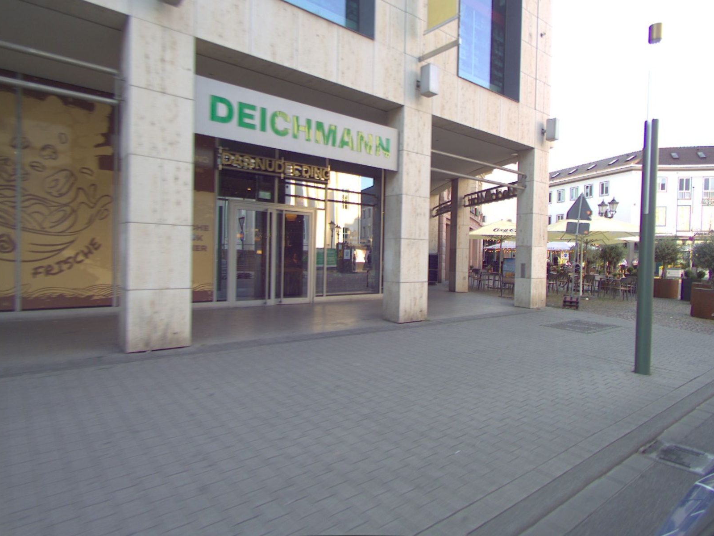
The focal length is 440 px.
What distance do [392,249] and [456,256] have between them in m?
8.30

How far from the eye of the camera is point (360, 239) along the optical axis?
1249 centimetres

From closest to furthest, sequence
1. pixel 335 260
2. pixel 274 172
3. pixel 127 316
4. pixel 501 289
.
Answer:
pixel 127 316 < pixel 274 172 < pixel 501 289 < pixel 335 260

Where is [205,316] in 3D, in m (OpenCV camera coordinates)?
(-2.97, 0.90, 8.65)

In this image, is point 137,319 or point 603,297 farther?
point 603,297

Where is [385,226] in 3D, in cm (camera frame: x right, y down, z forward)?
(59, -82, 914)

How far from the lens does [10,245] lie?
24.9 feet

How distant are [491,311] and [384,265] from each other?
3.22 metres

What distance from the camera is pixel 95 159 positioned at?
328 inches

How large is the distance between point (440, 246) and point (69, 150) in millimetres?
17335

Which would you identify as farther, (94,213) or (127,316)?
(94,213)

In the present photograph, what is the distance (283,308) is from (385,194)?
343 centimetres

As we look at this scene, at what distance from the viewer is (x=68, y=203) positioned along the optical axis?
8.10 metres

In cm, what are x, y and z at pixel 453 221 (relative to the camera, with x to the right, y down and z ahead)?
(375, -172, 1715)

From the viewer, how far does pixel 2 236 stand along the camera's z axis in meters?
7.50

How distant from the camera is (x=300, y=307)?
1037cm

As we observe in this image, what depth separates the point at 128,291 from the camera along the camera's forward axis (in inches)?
227

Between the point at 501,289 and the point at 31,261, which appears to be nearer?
the point at 31,261

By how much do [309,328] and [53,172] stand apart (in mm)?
5371

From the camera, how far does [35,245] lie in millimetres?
7837

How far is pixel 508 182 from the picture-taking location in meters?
13.8

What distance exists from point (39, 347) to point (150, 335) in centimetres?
143

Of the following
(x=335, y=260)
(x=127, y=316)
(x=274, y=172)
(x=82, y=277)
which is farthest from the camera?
(x=335, y=260)
